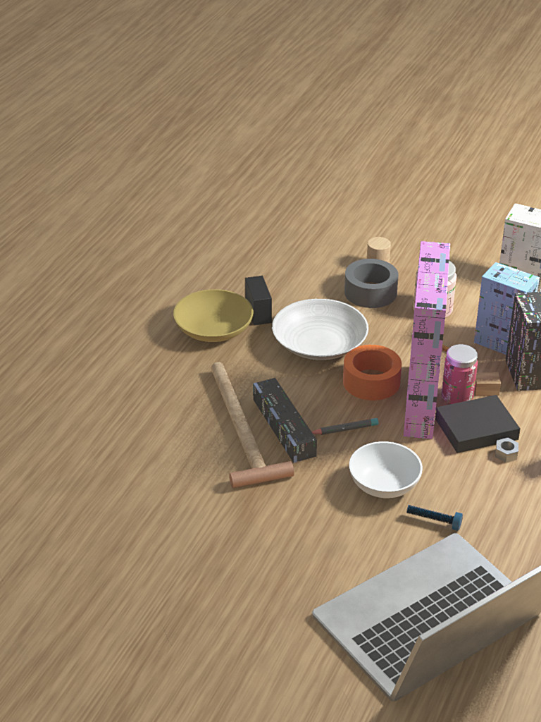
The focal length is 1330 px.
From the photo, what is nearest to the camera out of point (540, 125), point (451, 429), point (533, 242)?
point (451, 429)

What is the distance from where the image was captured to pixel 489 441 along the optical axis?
7.801 feet

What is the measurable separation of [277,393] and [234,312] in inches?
12.05

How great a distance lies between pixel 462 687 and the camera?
6.454 ft

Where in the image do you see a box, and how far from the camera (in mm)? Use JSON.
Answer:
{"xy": [258, 300], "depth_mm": 2634}

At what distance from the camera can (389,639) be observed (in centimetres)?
202.2

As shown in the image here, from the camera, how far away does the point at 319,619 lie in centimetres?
205.5

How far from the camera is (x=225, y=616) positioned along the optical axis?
6.803ft

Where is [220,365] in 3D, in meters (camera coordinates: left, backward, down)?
(0.096, -2.528, 0.009)

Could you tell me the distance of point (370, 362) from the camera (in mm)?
2550

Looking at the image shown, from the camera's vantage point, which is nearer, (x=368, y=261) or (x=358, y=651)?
(x=358, y=651)

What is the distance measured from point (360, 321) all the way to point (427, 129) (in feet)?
2.879

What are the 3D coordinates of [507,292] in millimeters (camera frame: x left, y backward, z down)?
(-449, -2514, -130)

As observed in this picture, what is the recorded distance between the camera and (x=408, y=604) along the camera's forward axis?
2.078 metres

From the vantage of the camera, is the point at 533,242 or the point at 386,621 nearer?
the point at 386,621

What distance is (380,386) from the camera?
2.467 metres

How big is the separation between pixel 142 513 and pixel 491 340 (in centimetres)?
79.5

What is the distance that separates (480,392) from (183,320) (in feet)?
1.998
